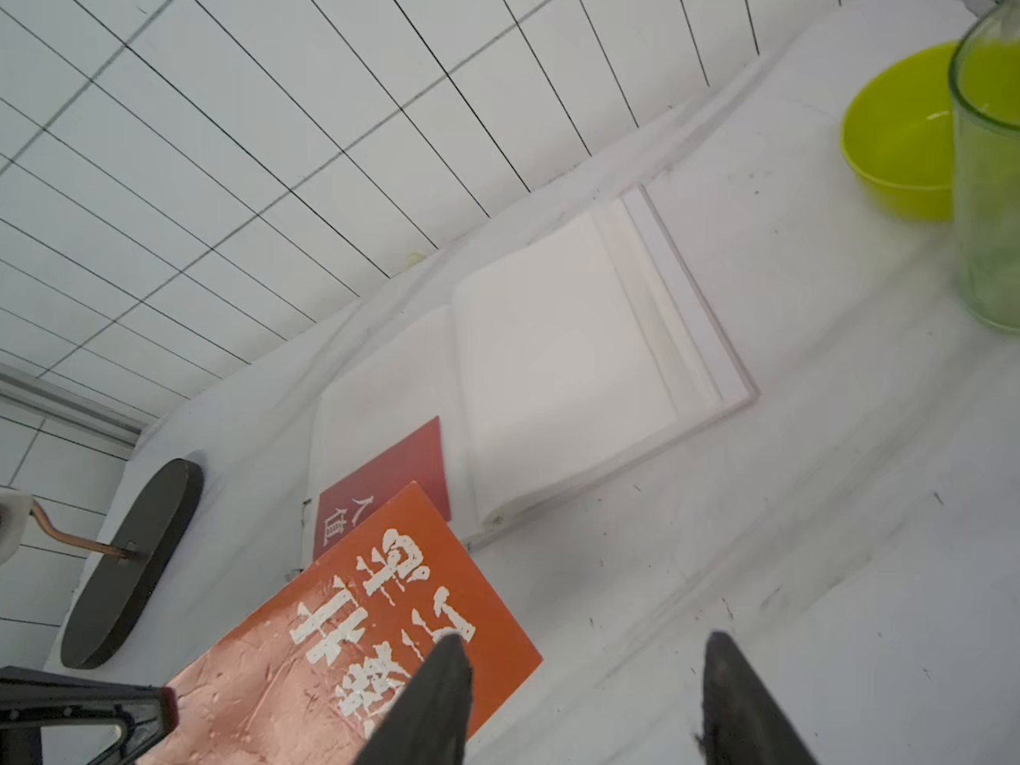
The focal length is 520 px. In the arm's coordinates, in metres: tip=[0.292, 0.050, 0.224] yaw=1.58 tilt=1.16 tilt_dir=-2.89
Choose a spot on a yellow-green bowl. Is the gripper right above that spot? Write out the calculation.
Yellow-green bowl: pixel (895, 124)
Spot straight below the gripper: (799, 731)
Gap right in the picture ≈ 0.140 m
Gap up in the picture ≈ 0.314 m
Picture right, in the arm's axes = (cos(yaw), sin(yaw)) = (cos(1.58), sin(1.58)) = (-0.009, 1.000)
Picture up, in the arm's axes = (-sin(yaw), cos(yaw)) = (-1.000, -0.009)
Move = gap right × picture right + gap up × picture up = 0.140 × (-0.009, 1.000) + 0.314 × (-1.000, -0.009) = (-0.315, 0.137) m
Target = tip + move = (0.292, 0.050) + (-0.315, 0.137) = (-0.023, 0.187) m
Distance to move = √((-0.315)² + 0.137²) = 0.344 m
Lined up (within 0.02 m)? 0.344 ≥ 0.02, so no
